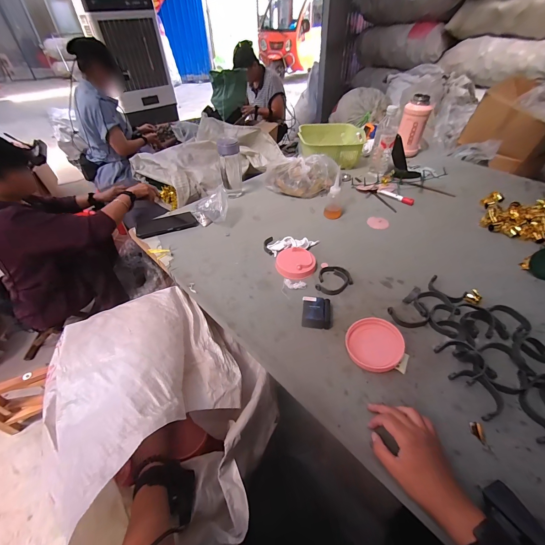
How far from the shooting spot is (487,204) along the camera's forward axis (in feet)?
2.84

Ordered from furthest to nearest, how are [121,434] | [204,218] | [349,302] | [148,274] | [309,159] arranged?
[148,274] → [309,159] → [204,218] → [349,302] → [121,434]

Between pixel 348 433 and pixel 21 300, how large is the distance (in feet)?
4.07

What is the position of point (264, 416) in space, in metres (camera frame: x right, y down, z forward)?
(-0.017, 0.293, 0.564)

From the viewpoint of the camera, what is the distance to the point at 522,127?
5.552 ft

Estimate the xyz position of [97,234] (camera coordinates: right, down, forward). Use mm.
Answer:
(-654, -140, 1035)

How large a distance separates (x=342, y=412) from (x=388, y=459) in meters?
0.08

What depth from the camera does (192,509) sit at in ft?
1.47

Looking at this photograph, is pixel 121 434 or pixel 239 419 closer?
pixel 121 434

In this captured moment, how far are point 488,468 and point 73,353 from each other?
2.209 ft

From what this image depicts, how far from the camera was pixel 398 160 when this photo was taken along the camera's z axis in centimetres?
100.9

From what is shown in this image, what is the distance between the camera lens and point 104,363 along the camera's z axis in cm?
47.6

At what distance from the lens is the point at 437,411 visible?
1.438 feet

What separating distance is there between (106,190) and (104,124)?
1.579 feet

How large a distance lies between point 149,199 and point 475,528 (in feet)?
4.46

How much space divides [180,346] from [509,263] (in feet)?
2.65

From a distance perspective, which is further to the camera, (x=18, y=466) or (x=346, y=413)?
(x=18, y=466)

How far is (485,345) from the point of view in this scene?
519mm

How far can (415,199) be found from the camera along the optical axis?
2.971 ft

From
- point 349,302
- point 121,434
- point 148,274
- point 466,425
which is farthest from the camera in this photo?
point 148,274

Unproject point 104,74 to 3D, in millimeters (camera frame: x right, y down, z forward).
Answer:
(-928, -1089, 1530)

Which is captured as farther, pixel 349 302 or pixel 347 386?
pixel 349 302

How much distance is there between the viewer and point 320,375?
474 millimetres
